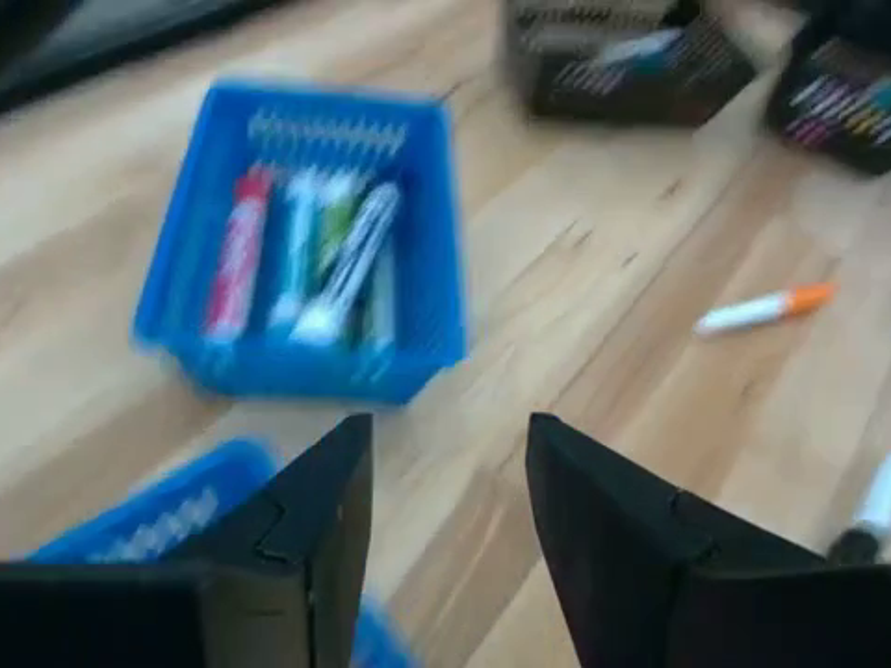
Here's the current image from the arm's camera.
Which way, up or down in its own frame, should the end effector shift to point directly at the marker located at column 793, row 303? down
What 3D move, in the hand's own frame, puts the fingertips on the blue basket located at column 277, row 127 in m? 0.071 to the left; 0.053 up; 0.218 forward
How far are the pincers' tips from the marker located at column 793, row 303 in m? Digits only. 0.287
